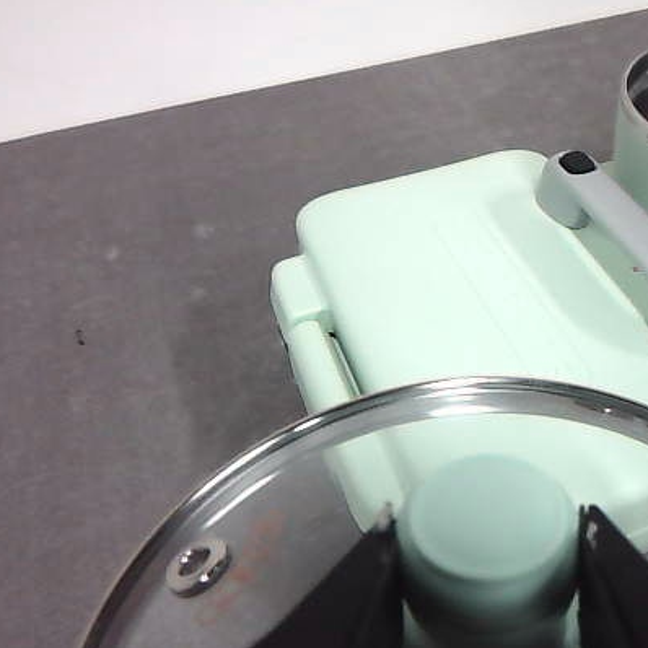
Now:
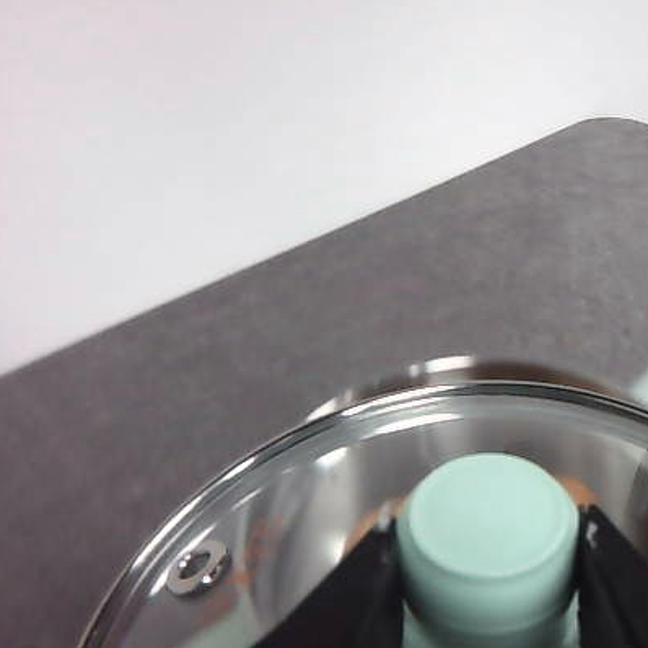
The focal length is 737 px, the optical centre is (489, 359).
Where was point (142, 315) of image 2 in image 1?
[511, 39]
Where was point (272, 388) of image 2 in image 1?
[598, 98]
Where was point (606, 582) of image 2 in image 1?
on the gripper
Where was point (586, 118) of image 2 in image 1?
out of view
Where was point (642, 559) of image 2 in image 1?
on the gripper
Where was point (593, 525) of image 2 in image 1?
on the gripper
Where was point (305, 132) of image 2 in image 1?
out of view
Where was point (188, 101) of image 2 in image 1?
out of view
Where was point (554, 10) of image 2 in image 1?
out of view
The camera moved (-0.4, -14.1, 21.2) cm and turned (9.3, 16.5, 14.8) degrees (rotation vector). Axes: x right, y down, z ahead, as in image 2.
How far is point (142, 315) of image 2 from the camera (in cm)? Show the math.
In image 1: (511, 39)
Lens distortion: small
Corrected for the turn = (511, 39) rotated by (-9.3, -16.5, -14.8) degrees = (233, 193)
Disparity in y = 193 - 315 = -122 px
Pixels from centre = 193 - 359 = -166 px
Depth = (focal length * move down - pixels from centre * move ahead) / disparity = (737 * (-14.1) - (-166) * 21.2) / (-122) = (-10391.7 - (-3519.2)) / (-122) = -6872.5 / (-122) = 56.3 cm
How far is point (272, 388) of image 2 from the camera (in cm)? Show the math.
In image 1: (598, 98)
Lens distortion: small
Corrected for the turn = (598, 98) rotated by (-9.3, -16.5, -14.8) degrees = (333, 233)
Disparity in y = 233 - 388 = -155 px
Pixels from centre = 233 - 359 = -126 px
Depth = (focal length * move down - pixels from centre * move ahead) / disparity = (737 * (-14.1) - (-126) * 21.2) / (-155) = (-10391.7 - (-2671.2)) / (-155) = -7720.5 / (-155) = 49.8 cm
